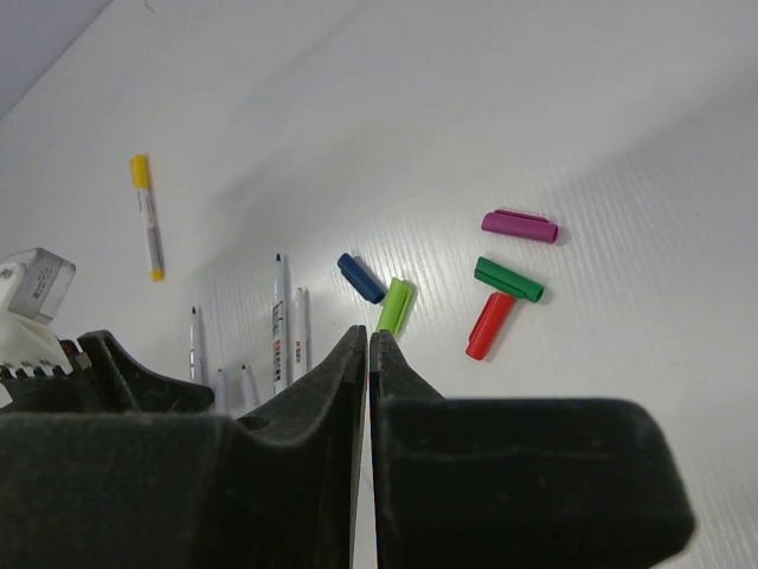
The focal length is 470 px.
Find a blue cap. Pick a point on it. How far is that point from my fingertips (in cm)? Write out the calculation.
Where the fingertips would meet: at (378, 333), depth ≈ 14.9 cm
Blue cap: at (361, 279), depth ≈ 31.3 cm
Forward = object depth - fingertip depth = 31.3 - 14.9 = 16.4 cm
Right of the fingertips ≈ -1.4 cm
Down from the fingertips ≈ -1.8 cm
Distance = √(forward² + right² + down²) = √(16.4² + (-1.4)² + (-1.8)²) = 16.6 cm
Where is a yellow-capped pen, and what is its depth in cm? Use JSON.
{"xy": [147, 216], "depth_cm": 45.7}
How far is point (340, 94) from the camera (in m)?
0.354
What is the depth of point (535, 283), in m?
0.257
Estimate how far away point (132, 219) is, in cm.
48.2
